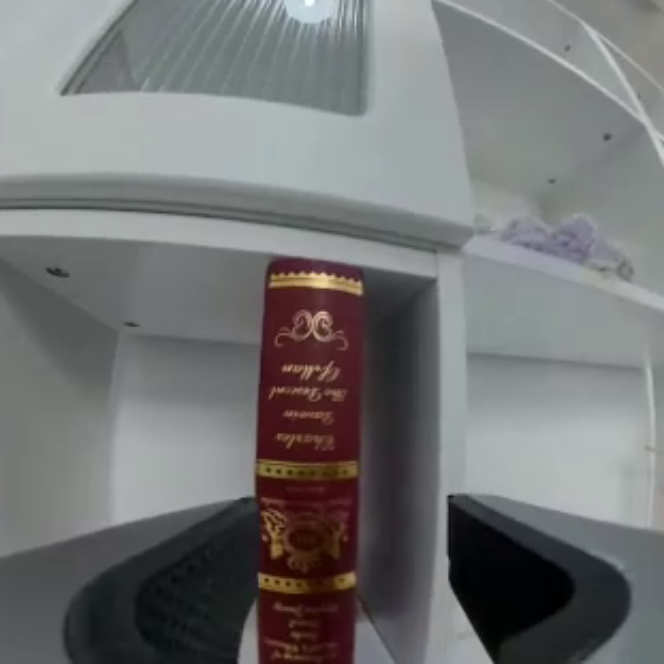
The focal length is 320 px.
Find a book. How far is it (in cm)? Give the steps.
Position in the image: (312, 485)
Opposite edges: (254, 492), (357, 495)
Size in pixels = sqrt((357 - 254)**2 + (495 - 492)**2) = 103 px
Physical size ~ 4.2 cm
Distance = focal length * physical size / size in pixels = 320 * 4.2 / 103 = 13.0 cm
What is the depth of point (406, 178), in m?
0.149
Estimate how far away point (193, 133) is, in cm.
12.5
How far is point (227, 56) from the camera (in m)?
0.154
